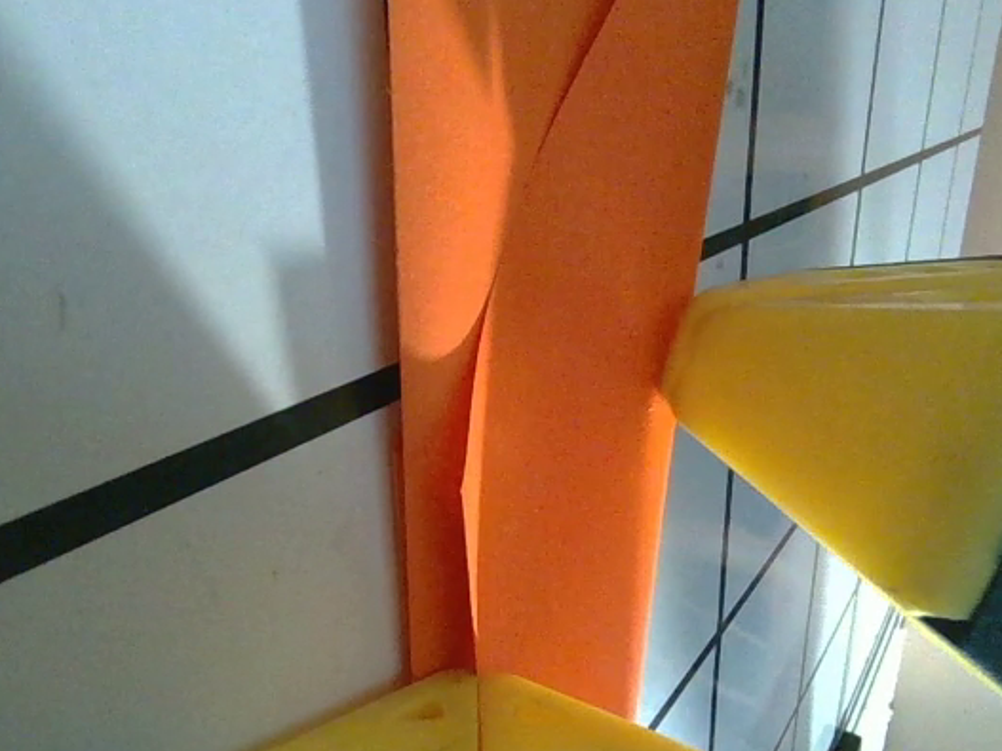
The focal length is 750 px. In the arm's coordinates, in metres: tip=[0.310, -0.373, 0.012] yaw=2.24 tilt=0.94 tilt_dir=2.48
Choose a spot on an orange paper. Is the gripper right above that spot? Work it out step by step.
Orange paper: at (558, 101)
Where the gripper would land: (438, 697)
Error right in the picture ≈ 0.016 m
Error up in the picture ≈ 0.072 m
Picture right, in the arm's axes = (cos(yaw), sin(yaw)) = (cos(2.24), sin(2.24)) = (-0.620, 0.784)
Picture up, in the arm's axes = (-sin(yaw), cos(yaw)) = (-0.784, -0.620)
Move = error right * picture right + error up * picture up = 0.016 * (-0.620, 0.784) + 0.072 * (-0.784, -0.620) = (-0.066, -0.032) m
New position = tip + move = (0.310, -0.373) + (-0.066, -0.032) = (0.244, -0.405) m
Length of the move = sqrt((-0.066)^2 + (-0.032)^2) = 0.073 m
Lined up (within 0.02 m)? 0.073 >= 0.02, so no
